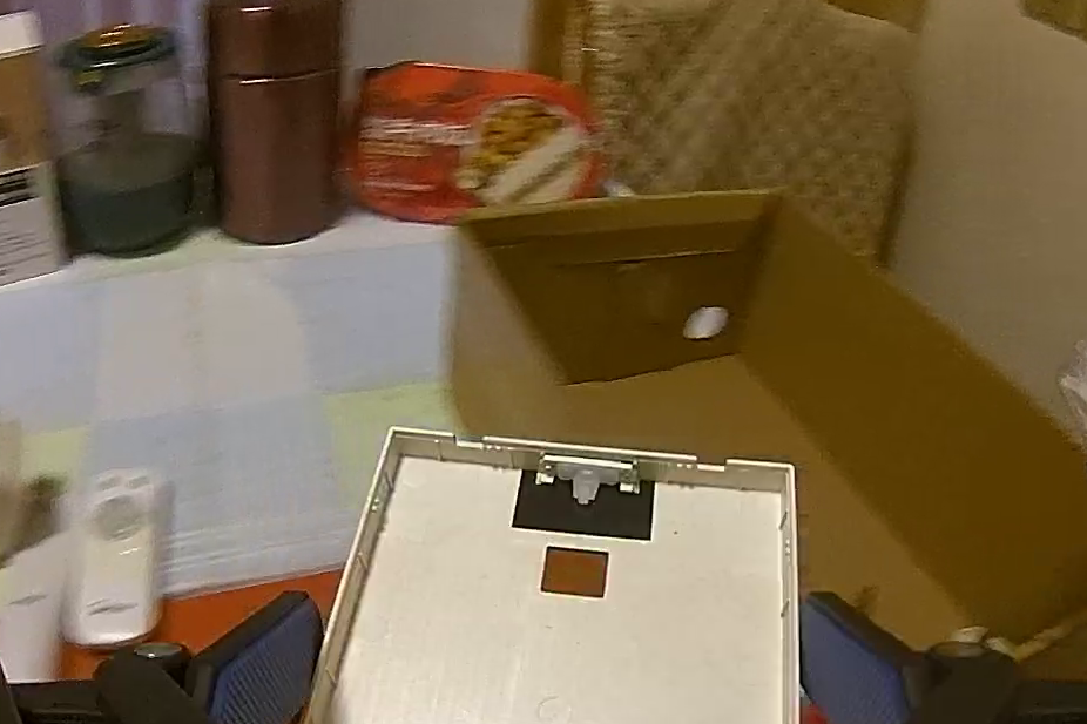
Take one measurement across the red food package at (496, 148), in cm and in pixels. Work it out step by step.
True size ≈ 20.7 cm
Edges: (350, 136), (603, 157)
Size in pixels = √((603 − 350)² + (157 − 136)²) = 254 px
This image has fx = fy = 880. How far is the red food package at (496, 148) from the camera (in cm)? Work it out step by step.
Distance from the camera = focal length × true size ÷ size in pixels = 880 × 20.7 ÷ 254 = 71.7 cm
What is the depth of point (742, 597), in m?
0.157
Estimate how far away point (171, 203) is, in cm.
62.3
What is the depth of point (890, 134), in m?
0.921
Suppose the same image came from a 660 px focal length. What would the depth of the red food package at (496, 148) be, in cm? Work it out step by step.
Distance from the camera = focal length × true size ÷ size in pixels = 660 × 20.7 ÷ 254 = 53.8 cm
